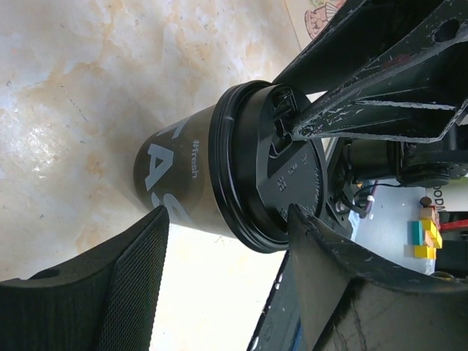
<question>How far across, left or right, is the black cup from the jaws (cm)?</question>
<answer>Approximately 0.2 cm to the left.</answer>
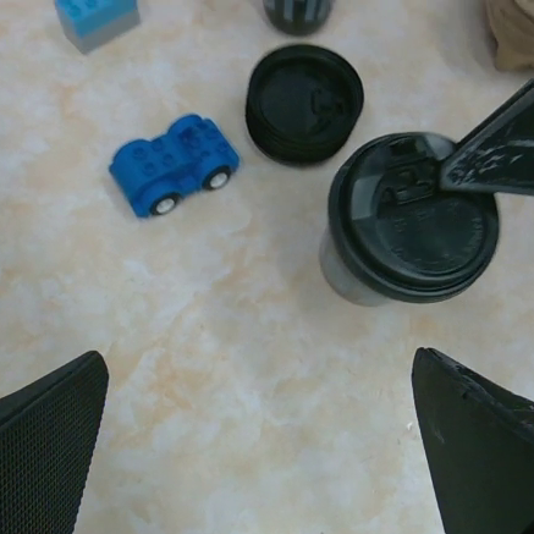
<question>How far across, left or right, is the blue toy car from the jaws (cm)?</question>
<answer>Approximately 6.1 cm to the left.</answer>
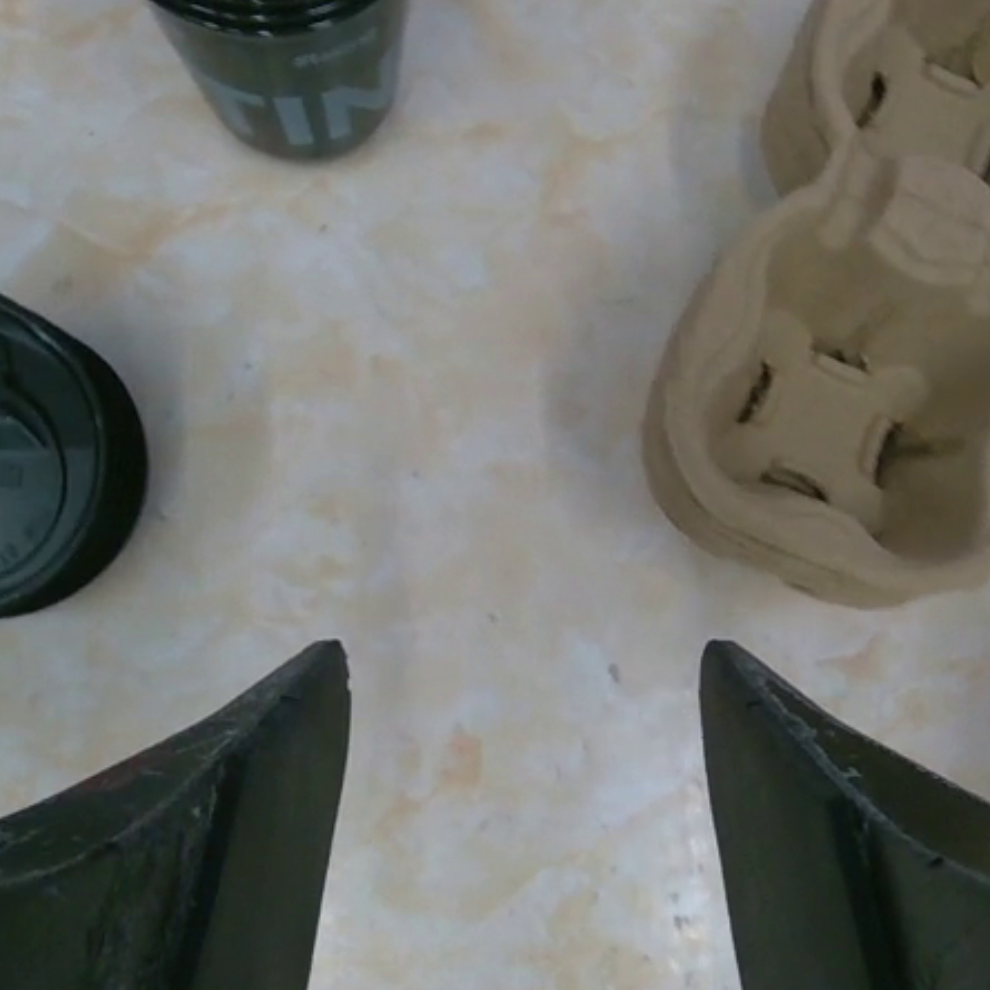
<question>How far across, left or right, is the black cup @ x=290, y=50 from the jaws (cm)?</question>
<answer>Approximately 6.3 cm to the left.</answer>
